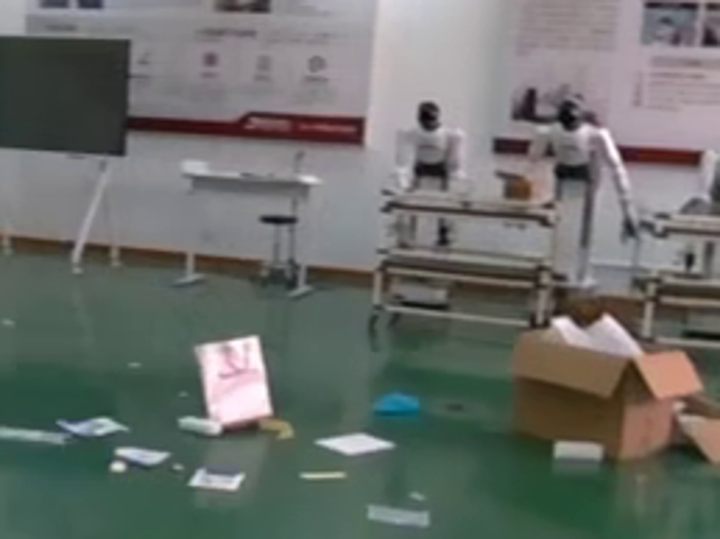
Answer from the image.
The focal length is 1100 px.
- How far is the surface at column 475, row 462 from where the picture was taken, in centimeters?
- 410.7cm, roughly.
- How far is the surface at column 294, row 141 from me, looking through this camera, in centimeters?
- The depth is 781.0cm.
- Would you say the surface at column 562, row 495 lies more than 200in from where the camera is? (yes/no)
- no
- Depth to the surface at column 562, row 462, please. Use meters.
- It's about 4.226m away.
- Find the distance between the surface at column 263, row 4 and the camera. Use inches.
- 305.5in from the camera.
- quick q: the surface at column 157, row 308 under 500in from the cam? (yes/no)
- yes
